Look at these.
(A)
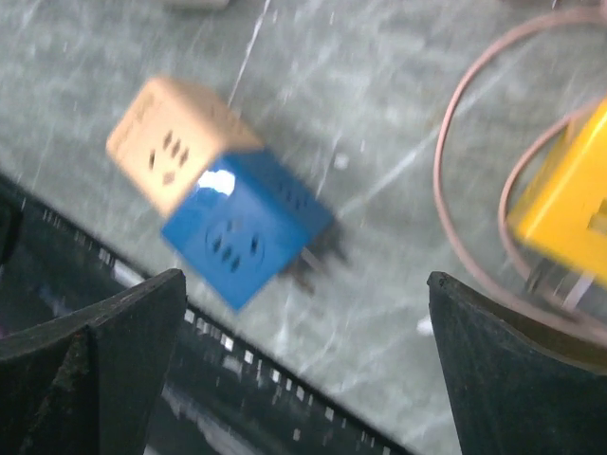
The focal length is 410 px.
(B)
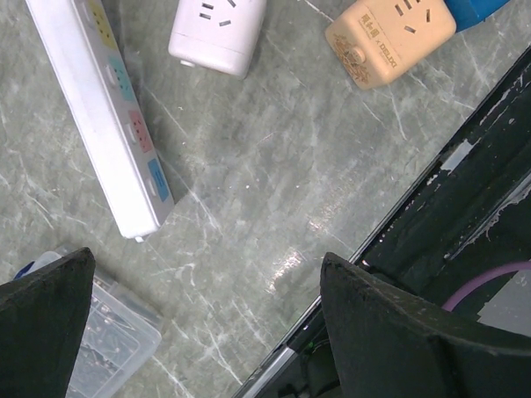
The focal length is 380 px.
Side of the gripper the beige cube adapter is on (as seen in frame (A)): left
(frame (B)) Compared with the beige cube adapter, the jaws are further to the left in the image.
